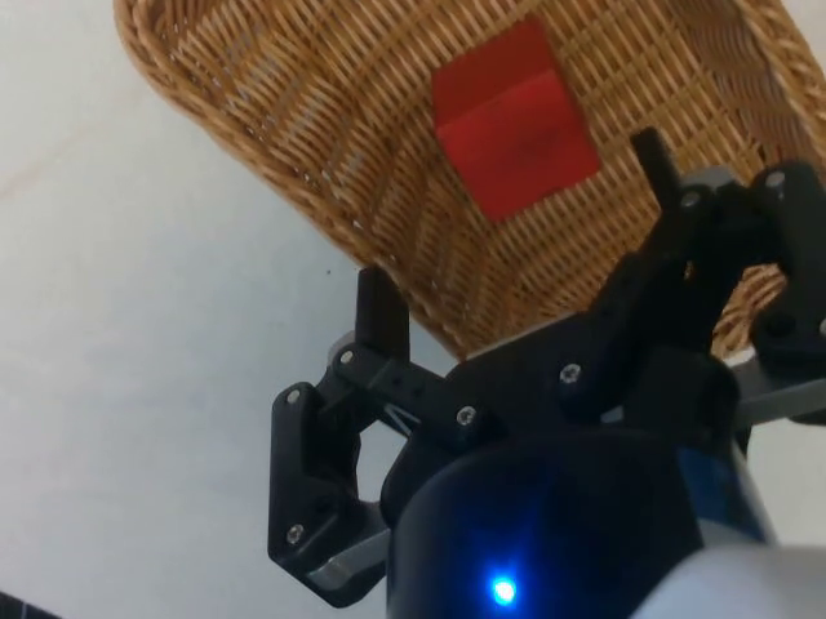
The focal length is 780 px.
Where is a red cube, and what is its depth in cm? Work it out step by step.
Location: (511, 125)
Endpoints: (474, 49), (546, 194)
Apparent size = sqrt((546 - 474)**2 + (194 - 49)**2) = 162 px
True size ~ 6.6 cm
Distance = focal length * true size / apparent size = 780 * 6.6 / 162 = 31.8 cm
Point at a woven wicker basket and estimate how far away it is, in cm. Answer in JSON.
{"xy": [311, 89], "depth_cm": 32.9}
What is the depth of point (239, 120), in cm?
30.4
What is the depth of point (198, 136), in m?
0.369
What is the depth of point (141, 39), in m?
0.275
